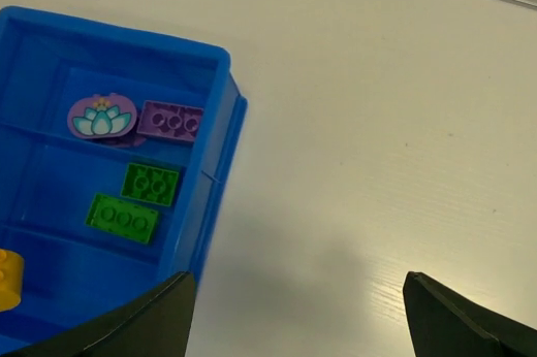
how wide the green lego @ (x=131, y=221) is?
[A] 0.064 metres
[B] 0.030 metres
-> [B] 0.030 metres
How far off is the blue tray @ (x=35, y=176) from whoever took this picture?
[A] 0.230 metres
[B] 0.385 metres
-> [B] 0.385 metres
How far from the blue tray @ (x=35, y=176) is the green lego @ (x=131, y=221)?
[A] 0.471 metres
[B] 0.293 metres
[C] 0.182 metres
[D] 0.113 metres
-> [D] 0.113 metres
